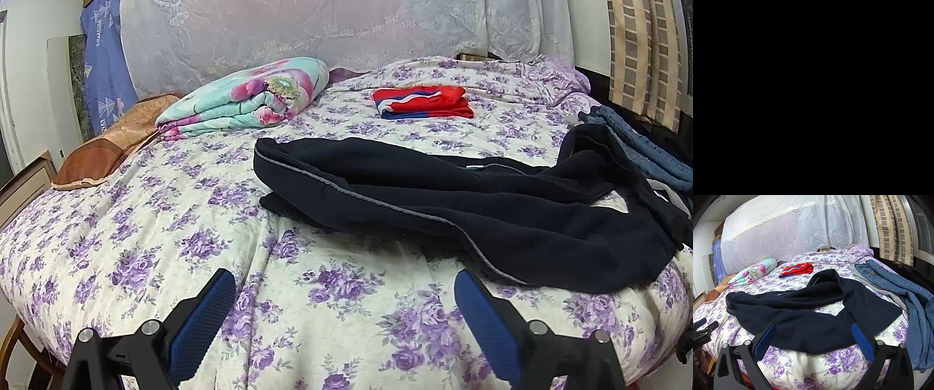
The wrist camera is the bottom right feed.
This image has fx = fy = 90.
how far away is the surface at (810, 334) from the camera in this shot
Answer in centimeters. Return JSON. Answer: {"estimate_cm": 17.1}
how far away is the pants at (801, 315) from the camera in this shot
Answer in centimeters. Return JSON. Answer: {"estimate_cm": 21.4}
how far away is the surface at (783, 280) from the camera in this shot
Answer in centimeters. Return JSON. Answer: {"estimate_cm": 55.7}
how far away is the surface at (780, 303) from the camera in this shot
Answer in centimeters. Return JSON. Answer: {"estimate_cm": 24.5}
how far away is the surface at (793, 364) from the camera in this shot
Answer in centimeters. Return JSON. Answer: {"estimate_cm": 13.5}
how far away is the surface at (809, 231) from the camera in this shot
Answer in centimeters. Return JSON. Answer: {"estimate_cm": 72.6}
